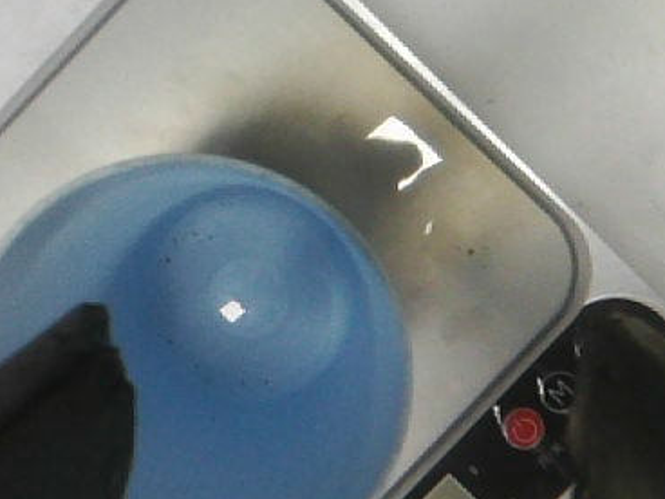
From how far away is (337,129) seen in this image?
226 mm

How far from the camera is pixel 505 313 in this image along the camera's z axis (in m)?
0.230

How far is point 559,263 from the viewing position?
228 millimetres

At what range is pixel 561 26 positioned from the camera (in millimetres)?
256

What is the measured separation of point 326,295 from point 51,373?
0.440 feet

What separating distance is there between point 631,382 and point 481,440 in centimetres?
14.9

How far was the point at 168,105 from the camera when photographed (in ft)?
0.743

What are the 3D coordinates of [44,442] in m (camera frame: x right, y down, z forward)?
(-0.029, 0.019, 0.094)

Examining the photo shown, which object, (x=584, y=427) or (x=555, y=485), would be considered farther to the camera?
(x=555, y=485)

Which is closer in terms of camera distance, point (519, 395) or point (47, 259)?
point (47, 259)

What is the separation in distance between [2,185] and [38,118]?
19 mm

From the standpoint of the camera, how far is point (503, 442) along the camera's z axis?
0.809 ft

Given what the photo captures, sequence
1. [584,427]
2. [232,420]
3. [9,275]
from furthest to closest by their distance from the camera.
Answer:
[232,420] > [9,275] > [584,427]

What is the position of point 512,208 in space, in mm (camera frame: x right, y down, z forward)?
(46, -10, 226)

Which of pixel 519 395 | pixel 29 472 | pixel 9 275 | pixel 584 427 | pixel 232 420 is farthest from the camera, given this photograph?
pixel 519 395

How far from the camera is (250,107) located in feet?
0.741

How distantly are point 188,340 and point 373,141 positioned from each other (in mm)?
69

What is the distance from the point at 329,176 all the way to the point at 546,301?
65 millimetres

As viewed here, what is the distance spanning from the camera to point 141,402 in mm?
205

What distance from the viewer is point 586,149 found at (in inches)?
10.20

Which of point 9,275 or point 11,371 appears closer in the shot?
point 11,371

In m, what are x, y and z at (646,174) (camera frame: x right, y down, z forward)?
(0.093, -0.022, 0.259)
